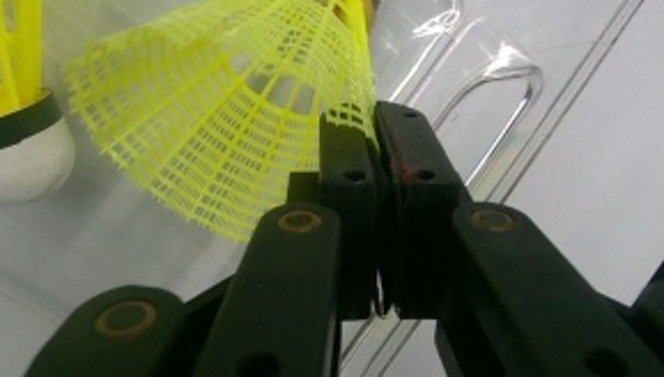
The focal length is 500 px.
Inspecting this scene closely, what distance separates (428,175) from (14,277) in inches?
5.75

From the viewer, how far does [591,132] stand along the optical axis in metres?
0.216

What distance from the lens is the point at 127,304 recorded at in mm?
63

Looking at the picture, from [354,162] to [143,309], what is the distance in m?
0.048

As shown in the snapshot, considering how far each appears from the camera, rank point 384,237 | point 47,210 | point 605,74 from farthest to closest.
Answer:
1. point 605,74
2. point 47,210
3. point 384,237

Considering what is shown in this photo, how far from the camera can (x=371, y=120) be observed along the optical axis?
12.0 cm

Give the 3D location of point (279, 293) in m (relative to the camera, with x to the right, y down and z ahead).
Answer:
(-0.007, 0.013, 0.064)

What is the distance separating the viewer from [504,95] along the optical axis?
197 millimetres

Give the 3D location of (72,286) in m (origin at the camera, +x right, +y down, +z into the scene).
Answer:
(-0.089, 0.033, 0.172)

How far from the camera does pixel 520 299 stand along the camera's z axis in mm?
61

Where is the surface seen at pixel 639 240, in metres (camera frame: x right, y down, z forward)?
(0.141, 0.024, 0.225)

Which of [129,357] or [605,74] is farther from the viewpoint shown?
[605,74]

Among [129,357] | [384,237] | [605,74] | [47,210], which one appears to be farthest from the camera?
[605,74]

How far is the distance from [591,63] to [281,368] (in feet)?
0.717

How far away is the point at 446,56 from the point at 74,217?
146 mm

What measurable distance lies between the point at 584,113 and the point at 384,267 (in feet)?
0.540

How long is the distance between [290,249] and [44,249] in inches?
5.22

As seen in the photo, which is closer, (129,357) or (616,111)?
(129,357)

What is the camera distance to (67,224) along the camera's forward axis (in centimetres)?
17.2

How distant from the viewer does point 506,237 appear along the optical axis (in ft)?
0.244

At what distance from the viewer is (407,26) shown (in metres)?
0.182

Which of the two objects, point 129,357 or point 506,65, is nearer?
point 129,357

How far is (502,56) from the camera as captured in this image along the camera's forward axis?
198 mm
